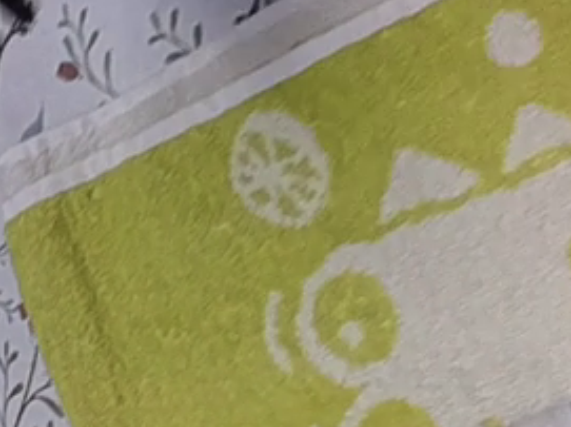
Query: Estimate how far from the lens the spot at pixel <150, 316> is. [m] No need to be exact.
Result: 0.22 meters.
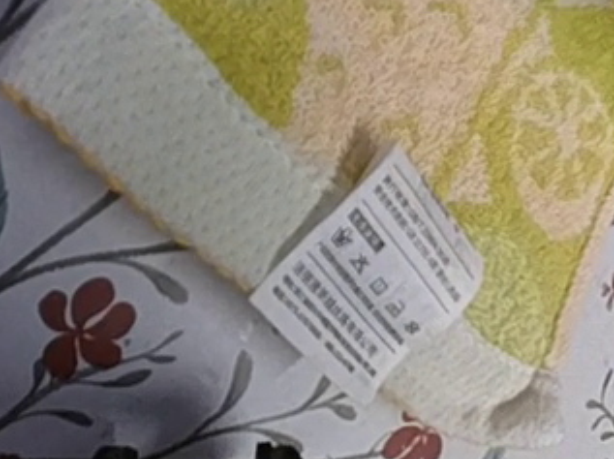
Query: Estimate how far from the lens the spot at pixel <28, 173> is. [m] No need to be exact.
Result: 0.08 meters.
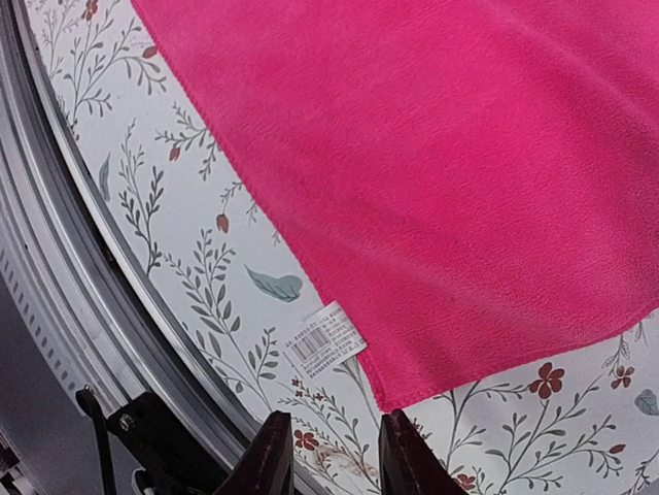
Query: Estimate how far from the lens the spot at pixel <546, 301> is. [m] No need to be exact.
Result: 0.13 meters.
